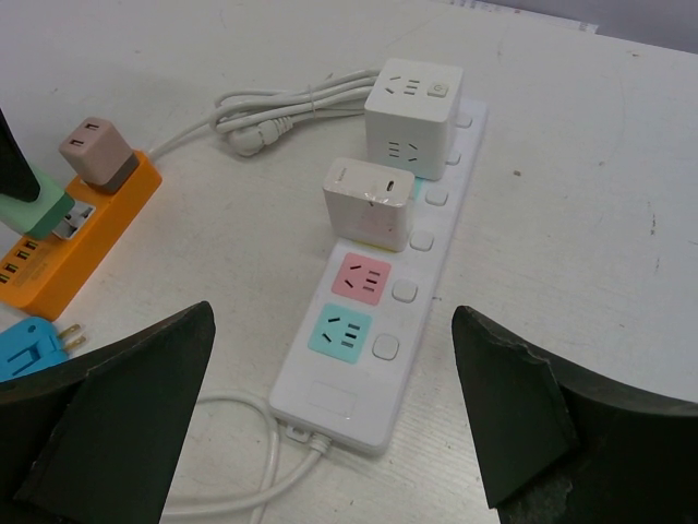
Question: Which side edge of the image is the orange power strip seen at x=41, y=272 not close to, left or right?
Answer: Right.

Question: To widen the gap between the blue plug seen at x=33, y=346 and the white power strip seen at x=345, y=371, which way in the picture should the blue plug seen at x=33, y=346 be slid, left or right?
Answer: Left.

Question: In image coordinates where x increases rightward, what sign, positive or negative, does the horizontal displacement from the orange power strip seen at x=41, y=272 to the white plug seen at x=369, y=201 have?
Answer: Positive.

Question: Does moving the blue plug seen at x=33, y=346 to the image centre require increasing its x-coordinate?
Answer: Yes.

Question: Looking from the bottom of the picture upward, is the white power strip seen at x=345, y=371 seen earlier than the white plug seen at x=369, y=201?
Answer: Yes.

